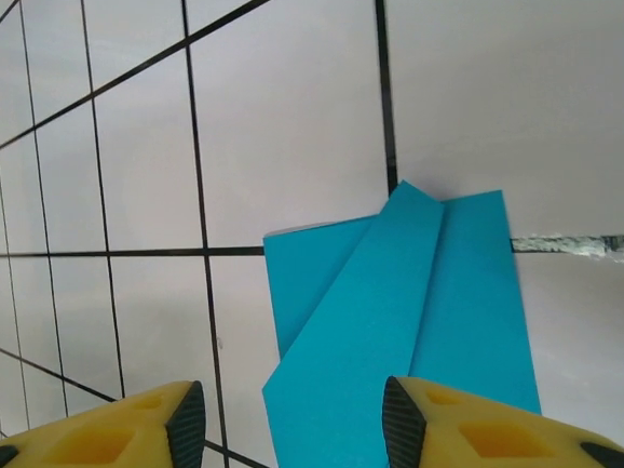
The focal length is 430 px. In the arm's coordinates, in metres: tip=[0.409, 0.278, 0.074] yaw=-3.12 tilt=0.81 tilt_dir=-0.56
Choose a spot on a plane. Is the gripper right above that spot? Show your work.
Plane: pixel (404, 325)
Spot straight below the gripper: (414, 340)
Gap right in the image ≈ -0.004 m
Gap up in the image ≈ 0.005 m
Image right, in the arm's axes = (cos(yaw), sin(yaw)) = (cos(-3.12), sin(-3.12)) = (-1.000, -0.022)
Image up, in the arm's axes = (-sin(yaw), cos(yaw)) = (0.022, -1.000)
Move = gap right × image right + gap up × image up = -0.004 × (-1.000, -0.022) + 0.005 × (0.022, -1.000) = (0.004, -0.005) m
Goal = tip + move = (0.409, 0.278) + (0.004, -0.005) = (0.413, 0.273) m
Length of the move = √(0.004² + (-0.005)²) = 0.006 m
Lined up (within 0.02 m)? 0.006 < 0.02, so yes
